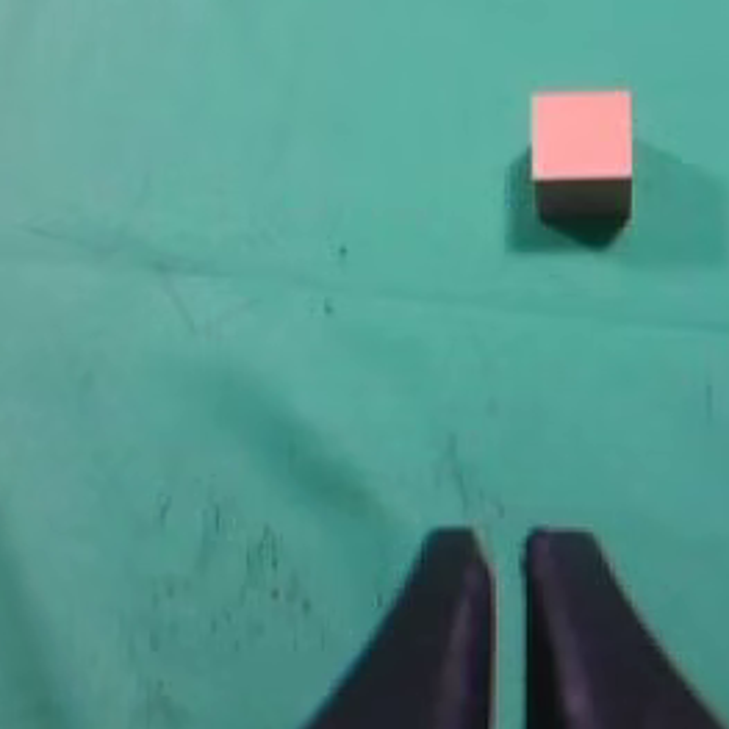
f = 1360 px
What's the actual width across the cube block at pixel (586, 142) in cm? Use a full sentence.
Answer: The real width of the cube block at pixel (586, 142) is roughly 3.0 cm.
Tell me the distance between the camera and the cube block at pixel (586, 142). [cm] Use a full sentence.
Answer: The depth of the cube block at pixel (586, 142) is 42.3 cm.
